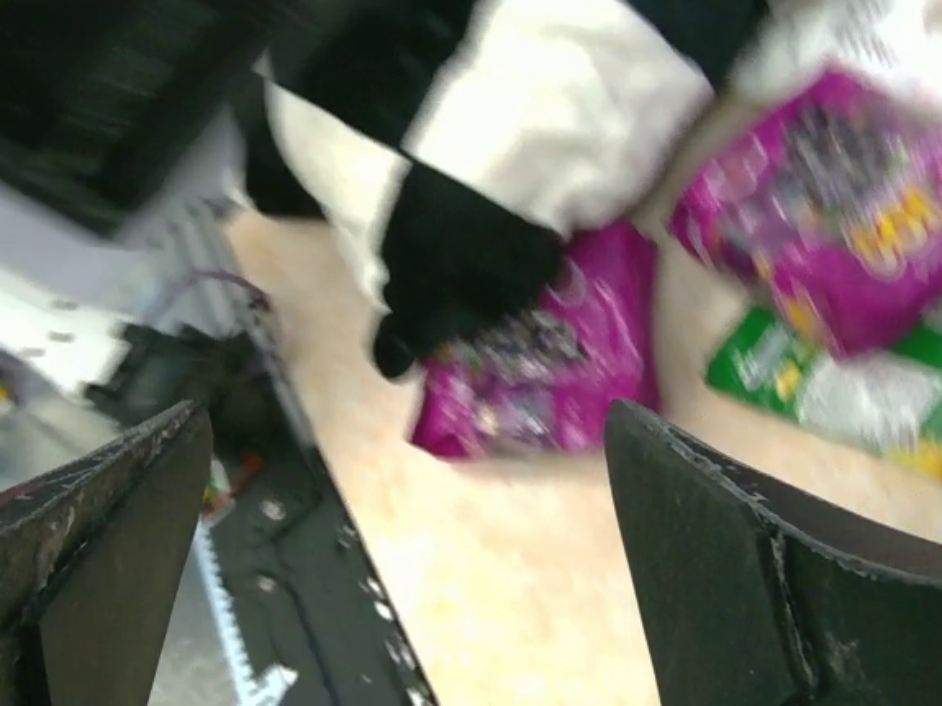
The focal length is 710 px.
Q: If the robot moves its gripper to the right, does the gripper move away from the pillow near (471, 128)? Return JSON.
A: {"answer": false}
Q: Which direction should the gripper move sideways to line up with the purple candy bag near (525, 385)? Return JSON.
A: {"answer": "right"}
